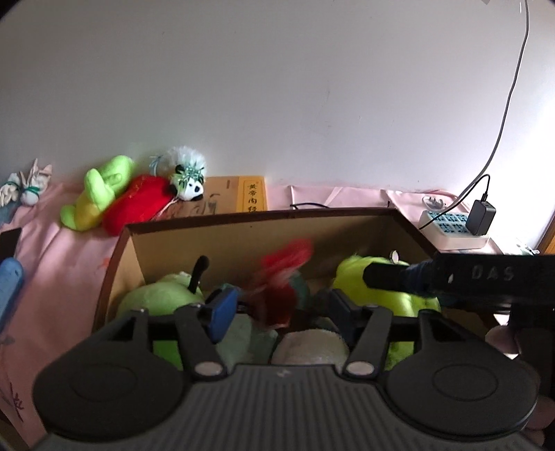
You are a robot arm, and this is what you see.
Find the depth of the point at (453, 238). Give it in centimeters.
42.3 centimeters
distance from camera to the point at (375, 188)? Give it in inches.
24.3 inches
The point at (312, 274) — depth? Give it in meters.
0.345 meters
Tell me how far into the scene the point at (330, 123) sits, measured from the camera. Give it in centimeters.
50.9 centimeters
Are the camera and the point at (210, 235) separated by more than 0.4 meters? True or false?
false
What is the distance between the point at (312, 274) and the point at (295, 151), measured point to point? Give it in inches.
11.8 inches
